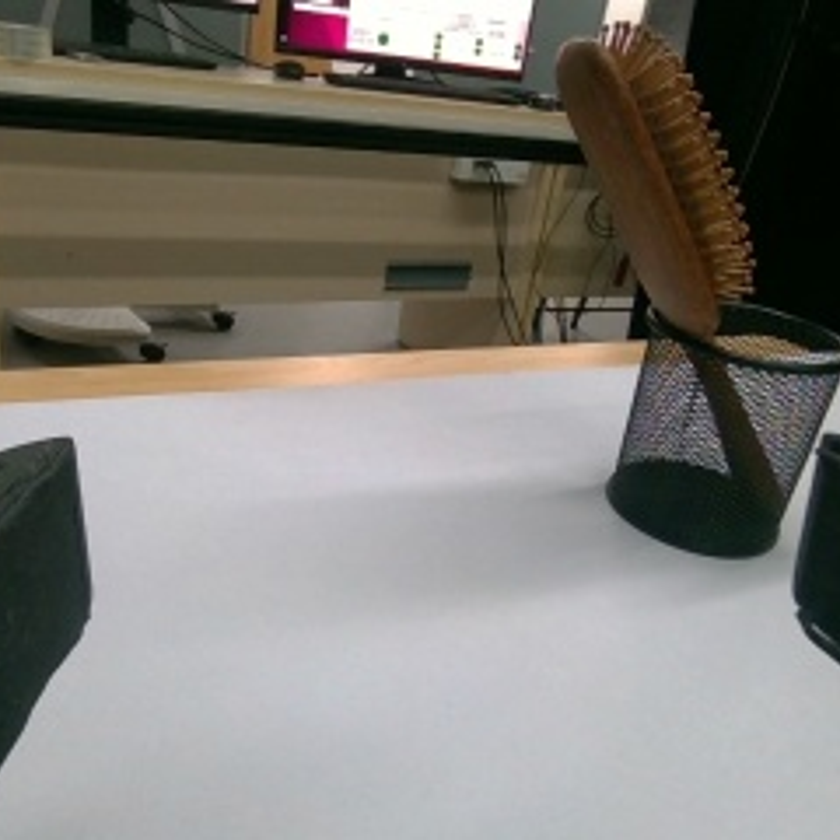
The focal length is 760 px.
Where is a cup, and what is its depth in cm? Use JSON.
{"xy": [736, 390], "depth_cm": 31.2}
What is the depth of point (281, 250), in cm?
151.6
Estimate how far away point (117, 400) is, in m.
0.419
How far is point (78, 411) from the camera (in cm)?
40.2
